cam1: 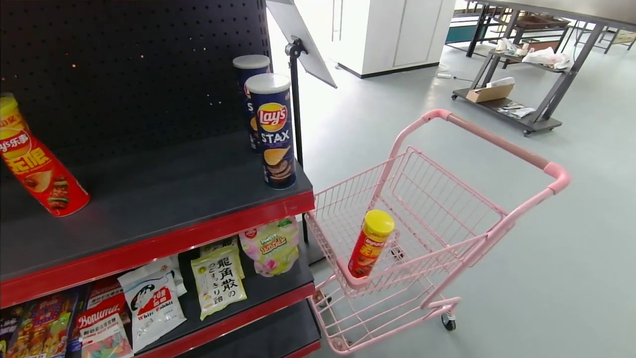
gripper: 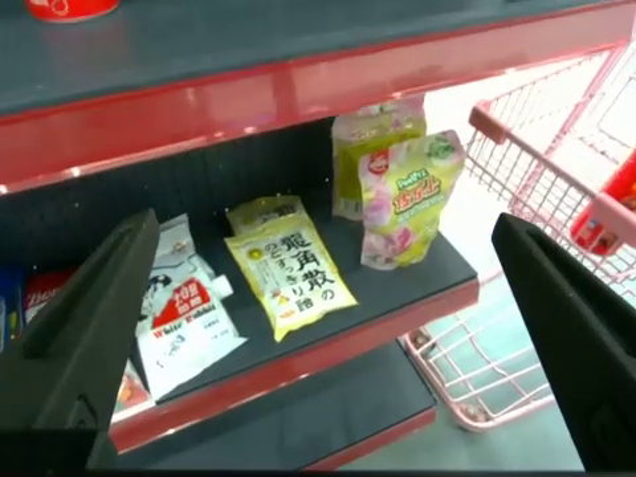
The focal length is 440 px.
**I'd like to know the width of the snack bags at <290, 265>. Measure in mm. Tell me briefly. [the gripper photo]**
The physical width of the snack bags at <290, 265> comes out to 130 millimetres.

